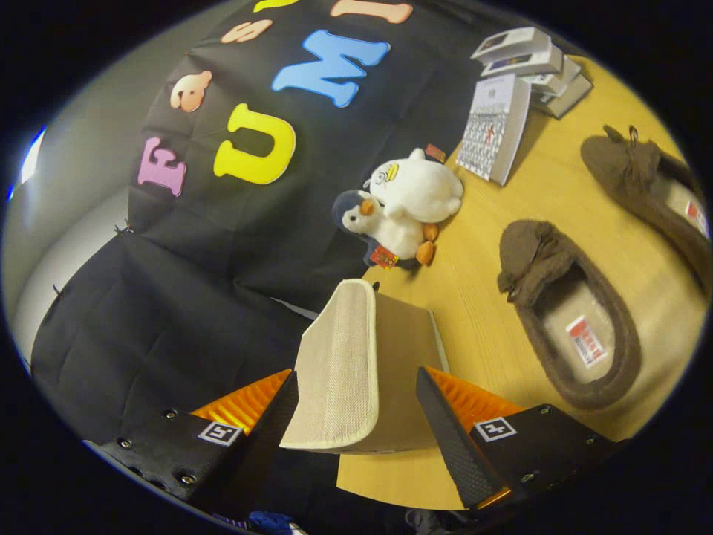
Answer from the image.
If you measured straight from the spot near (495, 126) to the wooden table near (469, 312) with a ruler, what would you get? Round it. 35 cm
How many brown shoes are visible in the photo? Two brown shoes are visible.
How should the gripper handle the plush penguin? It should close gently around the soft body of the penguin and lift it without pulling on its tag.
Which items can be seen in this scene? The scene contains plush toys, a pair of brown slippers, a beige fabric container, a stack of white boxes or booklets, colourful letters on a black cloth, and a light wooden table.
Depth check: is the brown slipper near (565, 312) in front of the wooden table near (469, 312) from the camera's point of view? yes
